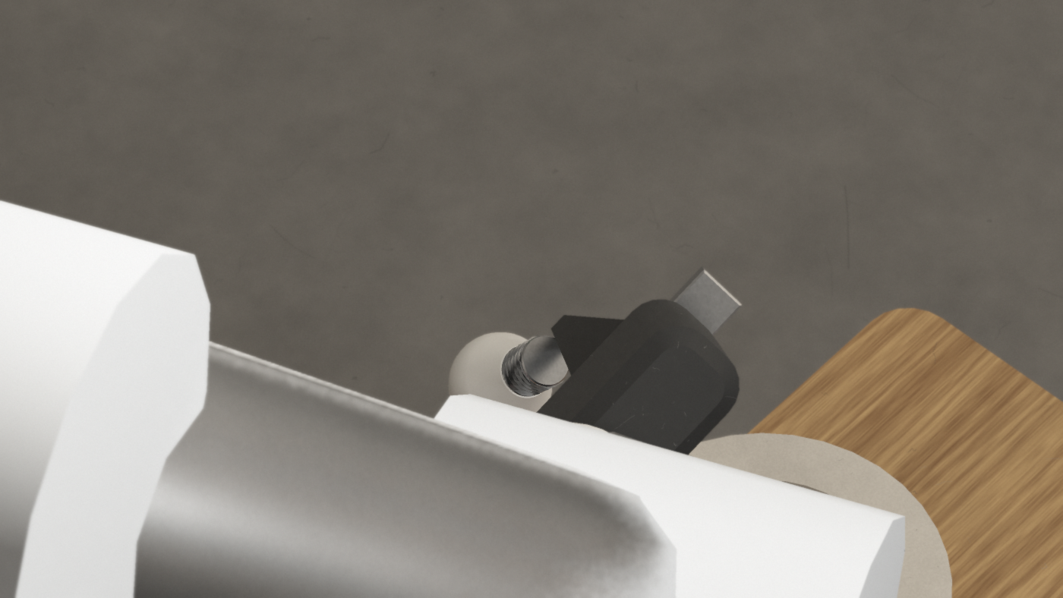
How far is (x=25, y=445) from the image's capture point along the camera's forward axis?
0.693 metres

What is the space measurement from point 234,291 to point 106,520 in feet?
5.821

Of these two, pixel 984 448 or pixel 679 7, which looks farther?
pixel 679 7

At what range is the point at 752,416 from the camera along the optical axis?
8.048ft

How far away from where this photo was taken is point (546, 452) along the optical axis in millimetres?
900

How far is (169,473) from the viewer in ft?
2.476

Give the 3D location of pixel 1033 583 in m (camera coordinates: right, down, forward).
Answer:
(0.160, 0.090, 1.509)

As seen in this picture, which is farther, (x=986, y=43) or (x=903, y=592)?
(x=986, y=43)

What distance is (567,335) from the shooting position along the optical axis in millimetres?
1198

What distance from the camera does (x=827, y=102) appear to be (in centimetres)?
258.4

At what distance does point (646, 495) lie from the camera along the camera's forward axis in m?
0.891

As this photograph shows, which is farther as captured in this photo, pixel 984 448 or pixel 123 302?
pixel 984 448

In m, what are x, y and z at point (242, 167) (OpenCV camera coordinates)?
(-0.156, -0.071, 2.553)

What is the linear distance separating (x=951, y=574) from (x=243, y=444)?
2.311 ft

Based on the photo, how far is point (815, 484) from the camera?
1.473 metres

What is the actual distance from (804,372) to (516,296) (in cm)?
15.8

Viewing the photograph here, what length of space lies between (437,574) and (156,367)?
0.321 ft
